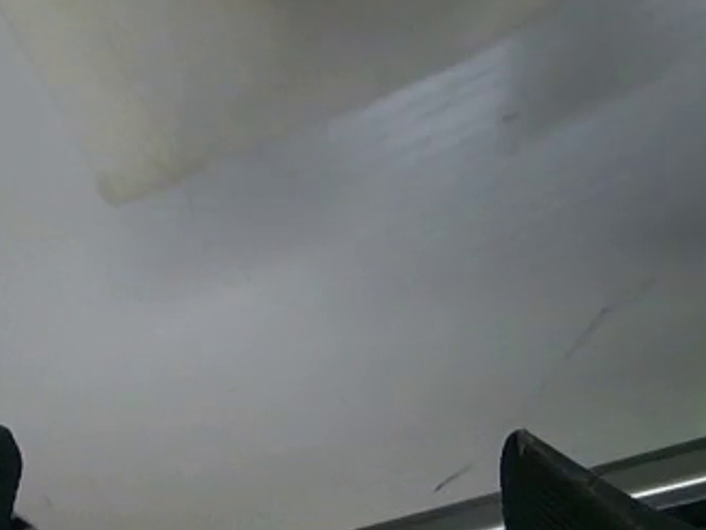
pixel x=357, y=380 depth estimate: 22.7 cm
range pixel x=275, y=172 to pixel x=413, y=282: 4.3 cm
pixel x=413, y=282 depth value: 20.3 cm
